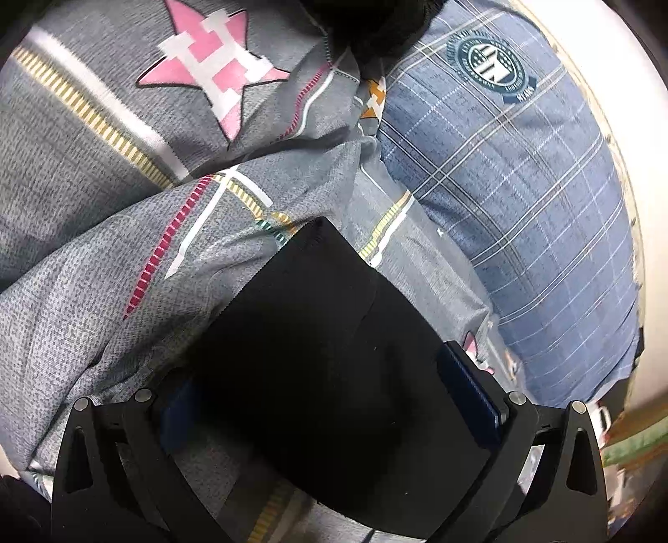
Please tell me the depth of the blue checked pillow at (521, 200) as seen from the camera.
30.7 centimeters.
For my depth test, please say which of point (478, 102) and point (168, 226) is the farther object.
Point (478, 102).
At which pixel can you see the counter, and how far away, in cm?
Can't see any counter.
